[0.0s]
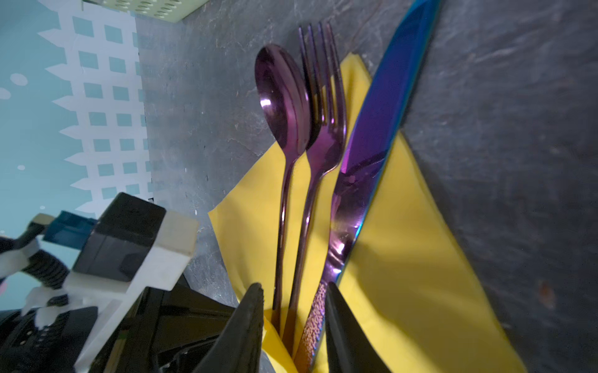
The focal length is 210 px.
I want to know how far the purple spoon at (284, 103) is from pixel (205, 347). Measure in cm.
19.2 centimetres.
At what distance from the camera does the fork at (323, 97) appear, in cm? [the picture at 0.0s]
10.3 centimetres.
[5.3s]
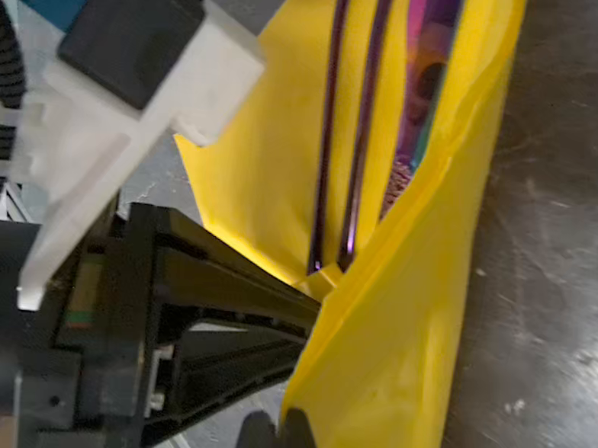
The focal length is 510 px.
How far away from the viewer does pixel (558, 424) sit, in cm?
15.4 centimetres.
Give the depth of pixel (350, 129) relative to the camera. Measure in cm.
19.1 centimetres.
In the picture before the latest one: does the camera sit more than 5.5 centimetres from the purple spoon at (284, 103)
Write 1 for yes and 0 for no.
1
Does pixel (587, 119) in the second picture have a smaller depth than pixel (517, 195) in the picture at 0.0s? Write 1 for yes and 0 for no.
0
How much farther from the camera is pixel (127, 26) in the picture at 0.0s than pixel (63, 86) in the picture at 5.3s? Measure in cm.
37.1 centimetres.
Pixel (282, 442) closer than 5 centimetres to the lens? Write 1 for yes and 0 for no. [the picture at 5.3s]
0
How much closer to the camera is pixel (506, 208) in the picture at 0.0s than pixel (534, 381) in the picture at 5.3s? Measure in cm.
9.4 centimetres.
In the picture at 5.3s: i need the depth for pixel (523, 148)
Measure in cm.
14.6 centimetres.
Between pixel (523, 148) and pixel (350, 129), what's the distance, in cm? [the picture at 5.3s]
6.5 centimetres.
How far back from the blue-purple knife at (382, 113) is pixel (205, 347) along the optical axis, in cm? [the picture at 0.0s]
9.1 centimetres.
